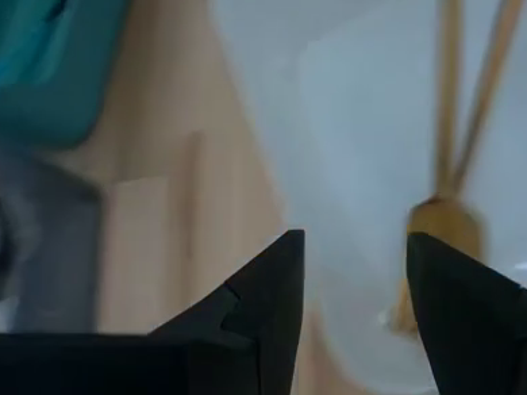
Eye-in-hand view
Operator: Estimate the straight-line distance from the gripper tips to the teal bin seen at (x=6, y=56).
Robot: About 0.357m straight-line.
